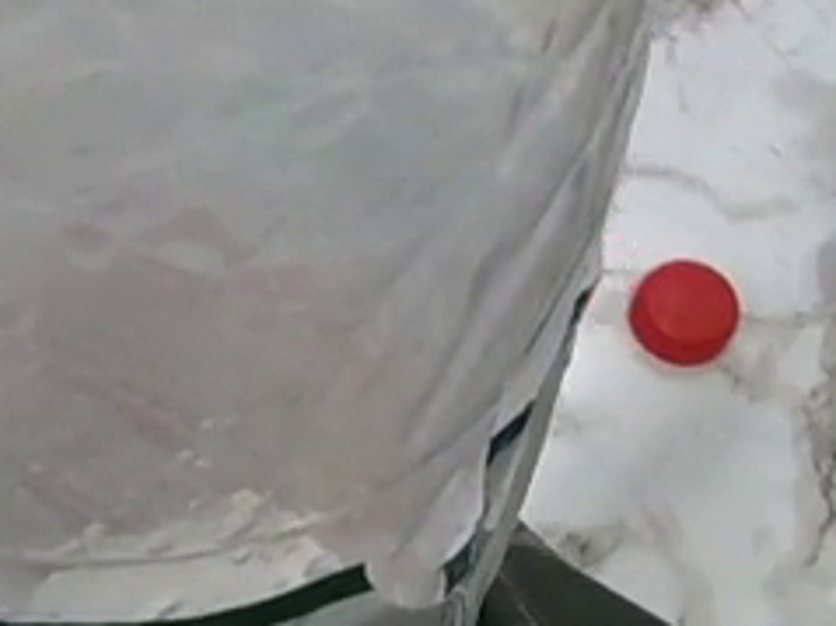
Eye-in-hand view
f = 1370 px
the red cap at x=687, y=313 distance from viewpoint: 414 mm
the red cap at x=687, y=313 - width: 31 mm
